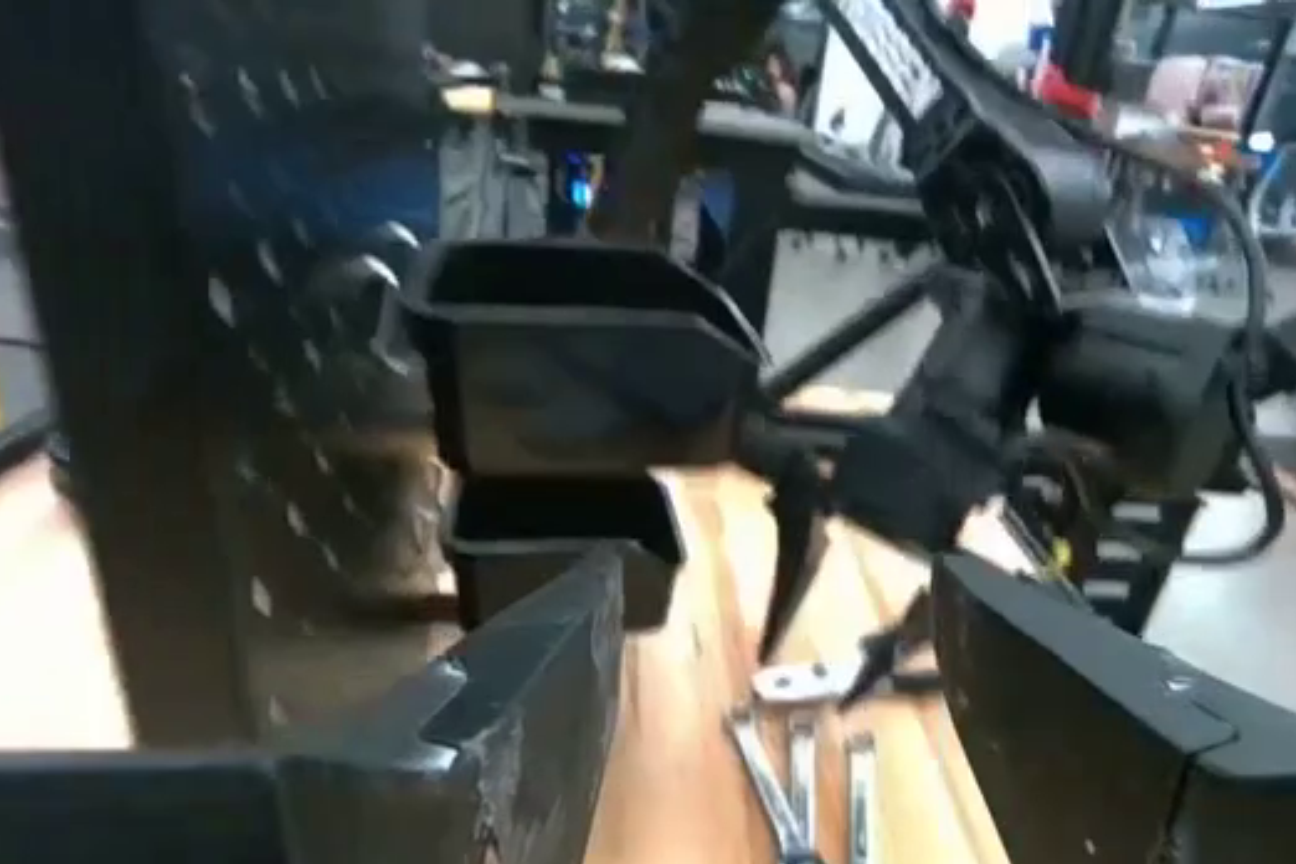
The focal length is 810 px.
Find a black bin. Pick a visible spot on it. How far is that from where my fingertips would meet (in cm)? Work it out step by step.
Where the fingertips would meet: at (786, 594), depth ≈ 11.0 cm
Black bin: at (525, 522), depth ≈ 38.3 cm
Ahead = object depth - fingertip depth = 38.3 - 11.0 = 27.3 cm
Right of the fingertips ≈ -9.9 cm
Down from the fingertips ≈ 1.4 cm
Distance = √(ahead² + right² + down²) = √(27.3² + (-9.9)² + 1.4²) = 29.1 cm
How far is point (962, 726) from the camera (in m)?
0.095
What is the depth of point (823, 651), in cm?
45.6
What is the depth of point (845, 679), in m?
0.431
